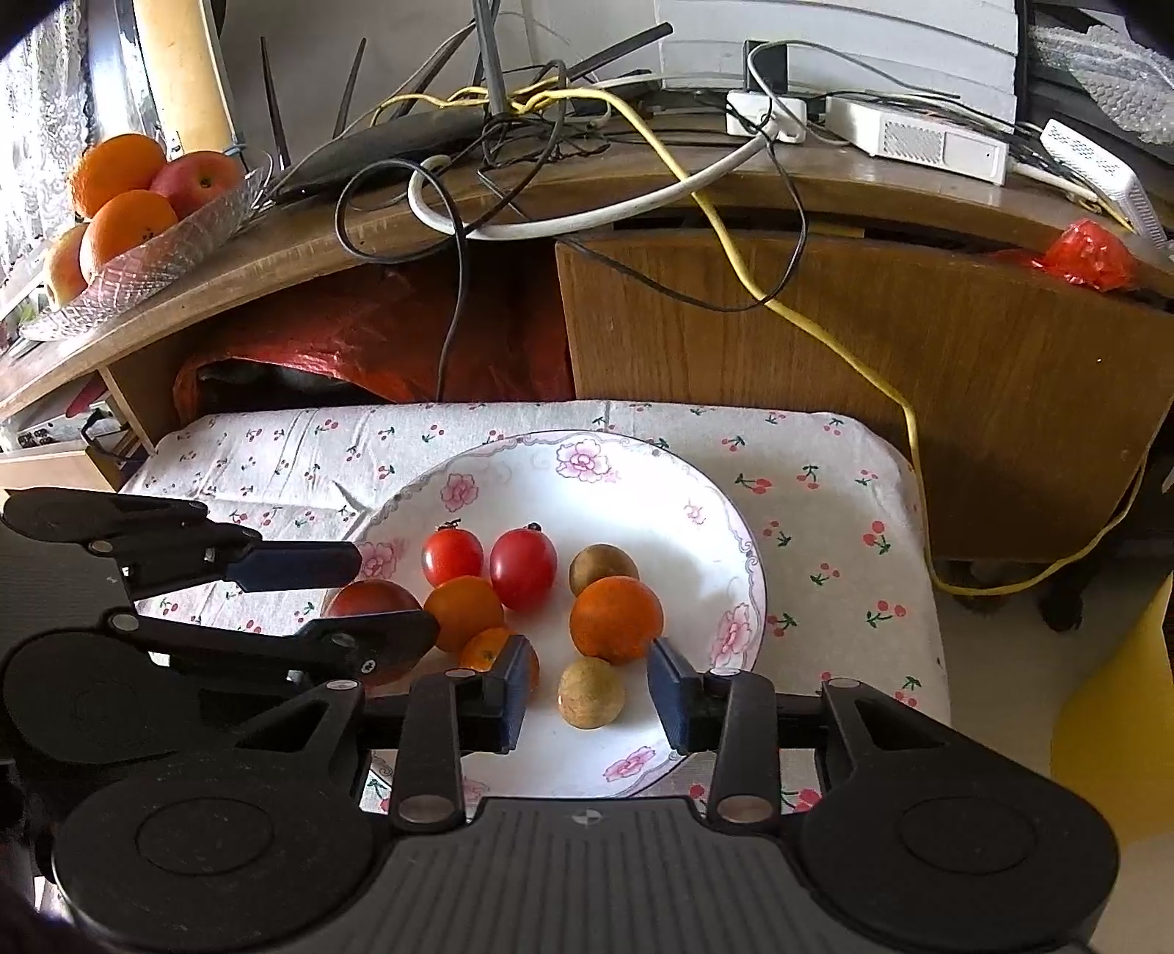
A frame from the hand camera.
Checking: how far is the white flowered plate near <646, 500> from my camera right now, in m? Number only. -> 0.248
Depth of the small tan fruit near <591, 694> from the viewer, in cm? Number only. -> 18.1
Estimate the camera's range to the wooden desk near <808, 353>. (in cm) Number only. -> 26.8
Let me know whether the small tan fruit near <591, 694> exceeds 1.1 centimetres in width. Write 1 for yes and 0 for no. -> 1
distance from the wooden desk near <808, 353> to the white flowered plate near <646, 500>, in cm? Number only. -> 12.4
